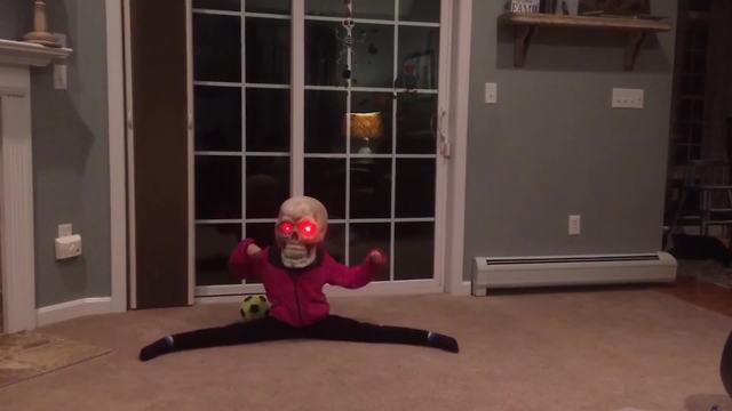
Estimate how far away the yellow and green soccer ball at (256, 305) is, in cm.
318.2
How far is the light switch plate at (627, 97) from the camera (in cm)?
405.5
